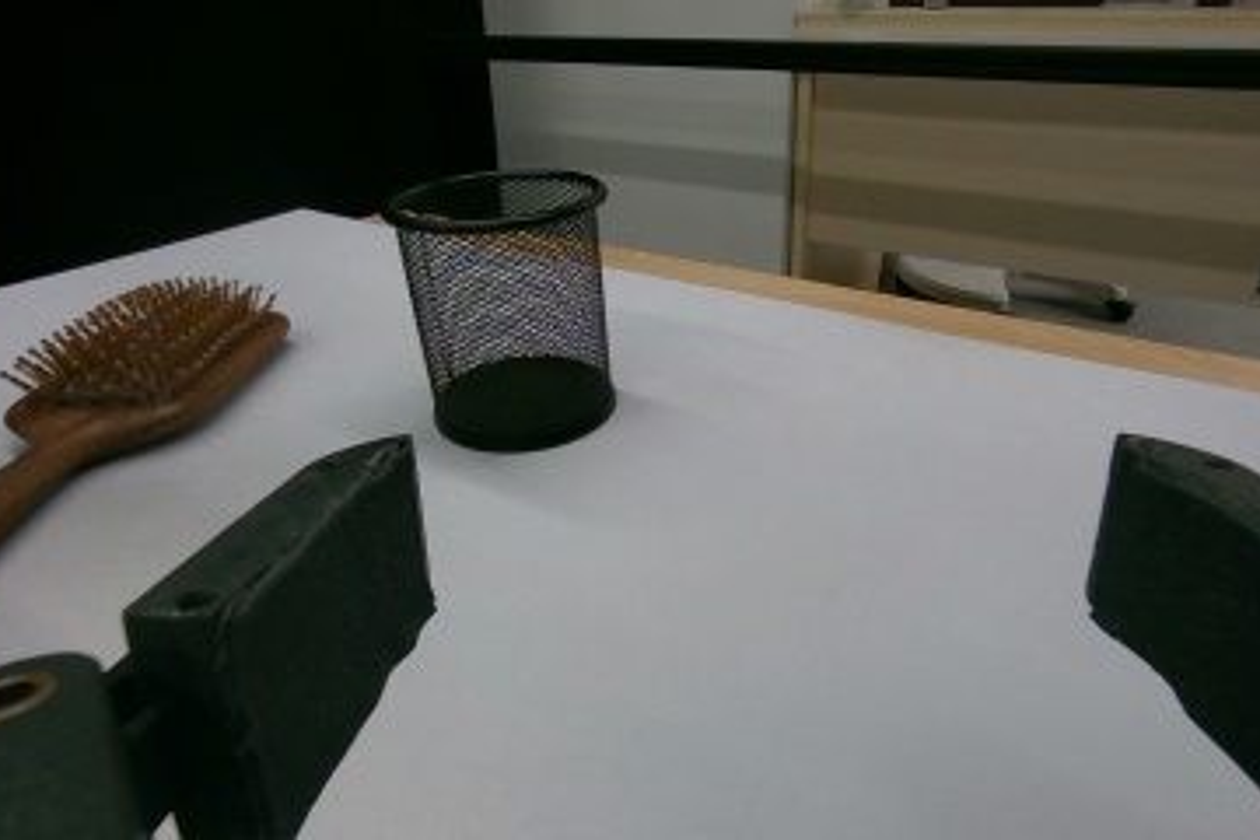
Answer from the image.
1. Is it false that the brush at [138, 369] sits right of the photo's centre?
yes
2. To stop the pen cup at [498, 236] from being pushed sideways into the brush at [138, 369], which side of the pen cup at [498, 236] should a stopper go on, right or left, as the camera sees it?
left
